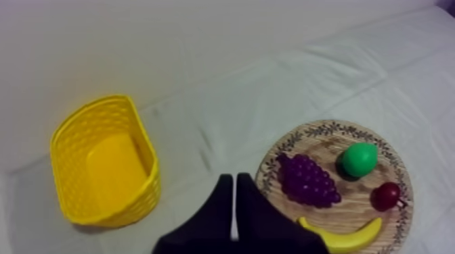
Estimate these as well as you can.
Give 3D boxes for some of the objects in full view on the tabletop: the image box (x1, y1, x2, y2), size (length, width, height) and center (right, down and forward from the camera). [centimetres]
1. yellow plastic basket: [51, 95, 160, 227], [23.5, 19.0, 11.4], [-22.2, 7.4, 45.1] cm

